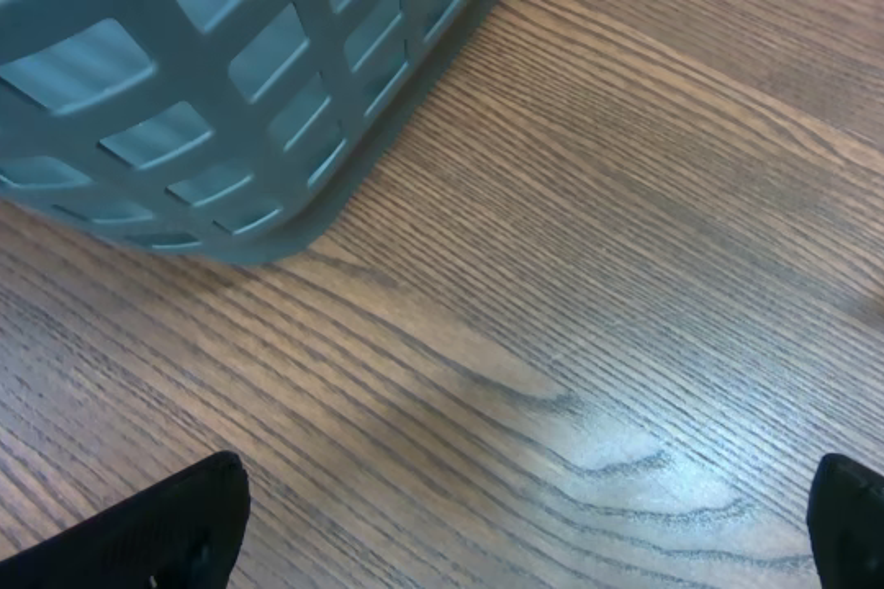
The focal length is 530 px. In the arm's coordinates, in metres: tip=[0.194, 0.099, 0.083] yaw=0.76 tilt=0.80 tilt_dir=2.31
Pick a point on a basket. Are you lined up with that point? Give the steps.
Basket: at (189, 108)
Going straight down, the gripper lands at: (512, 484)
Error right in the image ≈ -0.074 m
Error up in the image ≈ 0.079 m
Image right, in the arm's axes = (cos(yaw), sin(yaw)) = (cos(0.76), sin(0.76)) = (0.725, 0.689)
Image up, in the arm's axes = (-sin(yaw), cos(yaw)) = (-0.689, 0.725)
Move = error right · image right + error up · image up = -0.074 · (0.725, 0.689) + 0.079 · (-0.689, 0.725) = (-0.108, 0.006) m
Target = tip + move = (0.194, 0.099) + (-0.108, 0.006) = (0.086, 0.105) m
Distance to move = √((-0.108)² + 0.006²) = 0.108 m
Lined up (within 0.02 m)? 0.108 ≥ 0.02, so no
